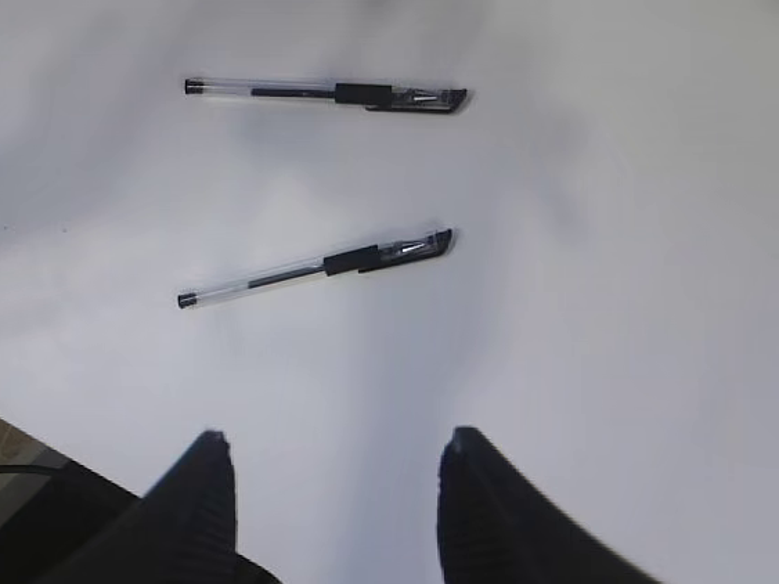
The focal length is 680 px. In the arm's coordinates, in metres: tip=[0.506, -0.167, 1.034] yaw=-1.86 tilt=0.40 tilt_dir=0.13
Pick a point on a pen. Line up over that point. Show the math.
Pen: pixel (378, 256)
Going straight down, the gripper lands at: (399, 324)
Gap right in the image ≈ -0.011 m
Gap up in the image ≈ 0.035 m
Image right, in the arm's axes = (cos(yaw), sin(yaw)) = (cos(-1.86), sin(-1.86)) = (-0.285, -0.958)
Image up, in the arm's axes = (-sin(yaw), cos(yaw)) = (0.958, -0.285)
Move = gap right × image right + gap up × image up = -0.011 × (-0.285, -0.958) + 0.035 × (0.958, -0.285) = (0.037, 0.001) m
Goal = tip + move = (0.506, -0.167) + (0.037, 0.001) = (0.543, -0.166) m
Length of the move = √(0.037² + 0.001²) = 0.037 m
Already lined up (within 0.02 m)? 0.037 ≥ 0.02, so no
